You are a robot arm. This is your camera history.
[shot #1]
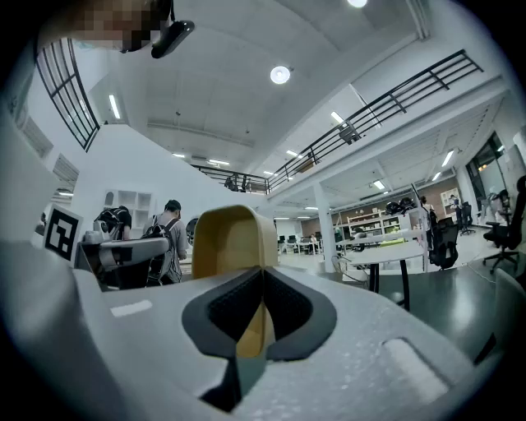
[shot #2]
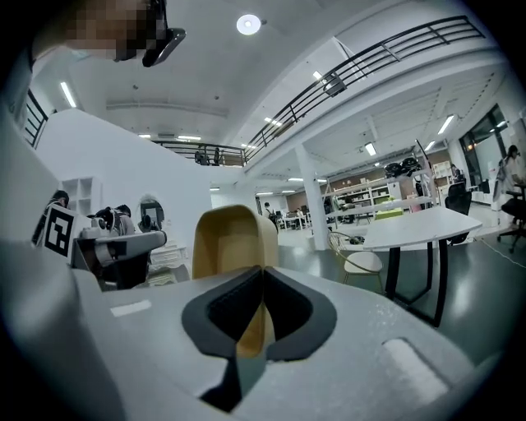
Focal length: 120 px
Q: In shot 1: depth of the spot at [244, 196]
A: 14.9 feet from the camera.
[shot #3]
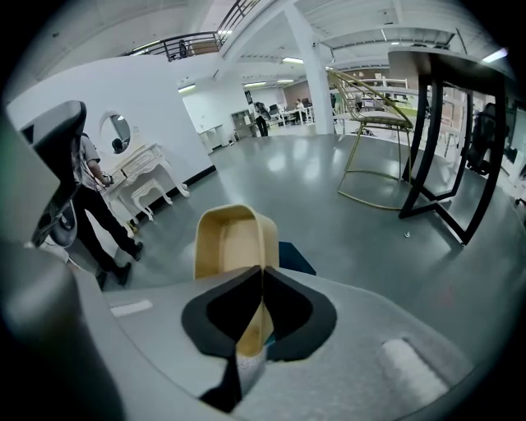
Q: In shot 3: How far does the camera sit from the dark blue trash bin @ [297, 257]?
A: 0.9 feet, roughly.
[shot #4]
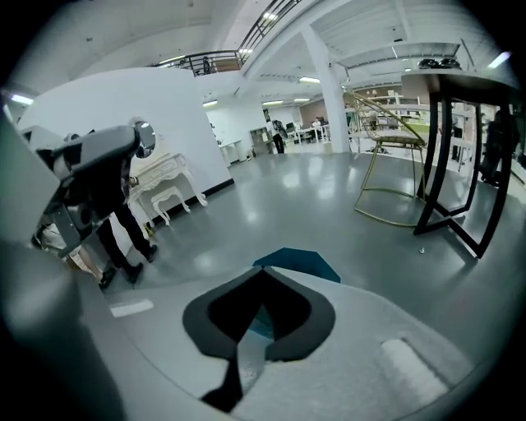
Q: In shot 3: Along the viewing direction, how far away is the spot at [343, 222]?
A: It's 1.8 feet away.
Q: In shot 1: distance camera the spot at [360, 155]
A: It's about 6.7 feet away.
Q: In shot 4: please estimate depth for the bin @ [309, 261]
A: The camera is 1.0 feet from the bin @ [309, 261].
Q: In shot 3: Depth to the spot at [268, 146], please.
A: Around 6.7 feet.
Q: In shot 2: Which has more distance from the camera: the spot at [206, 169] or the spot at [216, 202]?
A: I'd go with the spot at [216, 202].
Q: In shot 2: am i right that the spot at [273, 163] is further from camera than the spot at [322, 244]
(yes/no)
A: Yes.
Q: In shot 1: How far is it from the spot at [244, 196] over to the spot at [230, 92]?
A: Around 12.5 feet, point to point.
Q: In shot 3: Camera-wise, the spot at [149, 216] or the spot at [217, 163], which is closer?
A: The spot at [149, 216] is closer to the camera.
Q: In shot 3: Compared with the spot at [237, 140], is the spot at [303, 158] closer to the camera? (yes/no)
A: Yes.
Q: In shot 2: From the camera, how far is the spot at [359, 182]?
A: I'd estimate 17.3 feet.
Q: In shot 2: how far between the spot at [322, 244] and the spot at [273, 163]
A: Looks like 7.6 feet.
